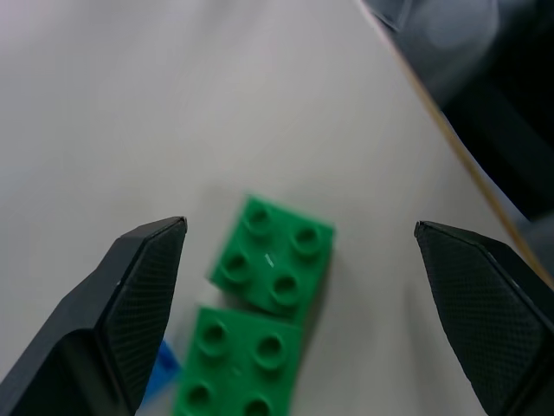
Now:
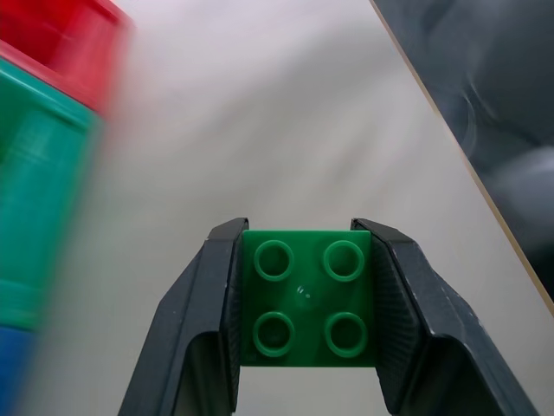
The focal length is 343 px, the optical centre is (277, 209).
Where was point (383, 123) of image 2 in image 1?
out of view
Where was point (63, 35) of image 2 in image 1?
out of view
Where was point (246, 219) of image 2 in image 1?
on the gripper
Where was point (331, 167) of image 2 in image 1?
[175, 15]
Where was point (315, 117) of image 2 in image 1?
out of view
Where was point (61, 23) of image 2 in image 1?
out of view
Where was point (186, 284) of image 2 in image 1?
on the gripper
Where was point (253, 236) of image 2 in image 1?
on the gripper
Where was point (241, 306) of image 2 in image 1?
on the gripper
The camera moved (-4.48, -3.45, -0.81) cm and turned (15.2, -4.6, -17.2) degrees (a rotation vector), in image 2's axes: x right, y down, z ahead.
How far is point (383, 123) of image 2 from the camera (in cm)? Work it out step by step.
Match in image 1: out of view, so can't triangulate
Depth: about 22.6 cm
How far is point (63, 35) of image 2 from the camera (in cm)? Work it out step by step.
Match in image 1: out of view, so can't triangulate
Depth: about 25.4 cm
